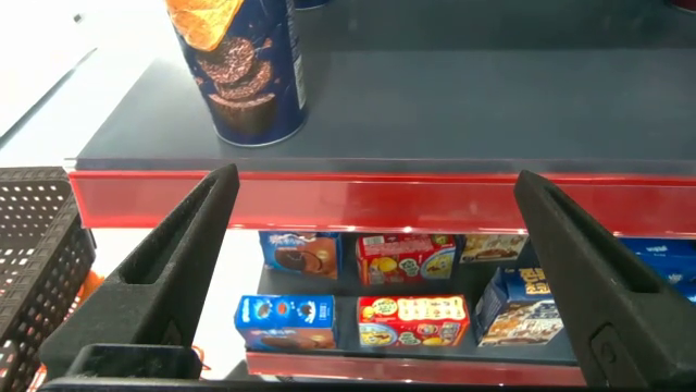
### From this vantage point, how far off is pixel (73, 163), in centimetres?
22.1 centimetres.

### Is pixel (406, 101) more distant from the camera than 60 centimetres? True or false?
False.

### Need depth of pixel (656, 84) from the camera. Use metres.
0.255 metres.

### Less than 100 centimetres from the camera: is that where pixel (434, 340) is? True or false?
True.

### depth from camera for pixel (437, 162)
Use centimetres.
20.9 centimetres.

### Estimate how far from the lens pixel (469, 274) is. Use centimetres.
59.1 centimetres.

